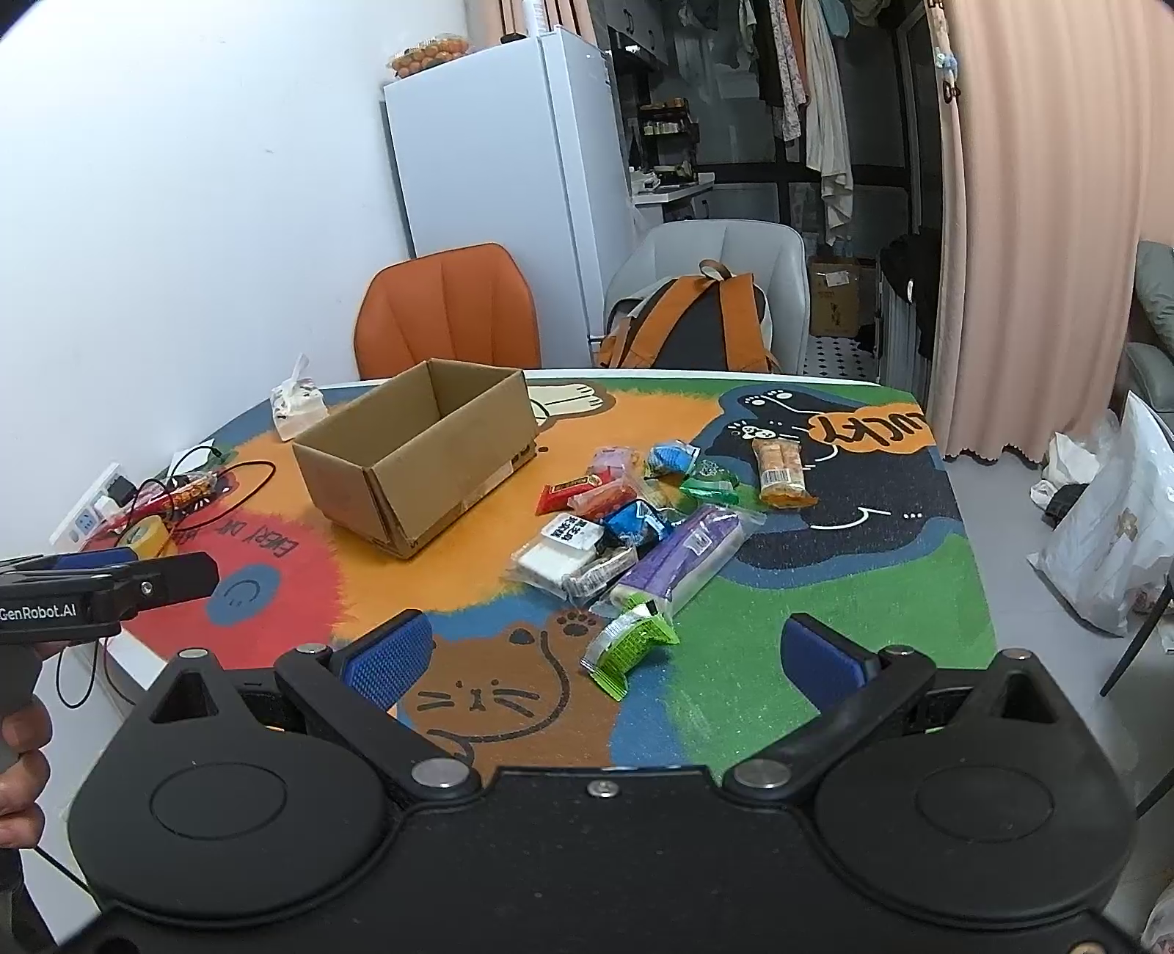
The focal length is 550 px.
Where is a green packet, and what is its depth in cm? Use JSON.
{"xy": [625, 641], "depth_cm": 32.8}
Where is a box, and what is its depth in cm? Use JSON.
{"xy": [397, 461], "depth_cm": 43.4}
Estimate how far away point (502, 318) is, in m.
1.314
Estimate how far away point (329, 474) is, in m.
0.459
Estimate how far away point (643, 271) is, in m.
1.156
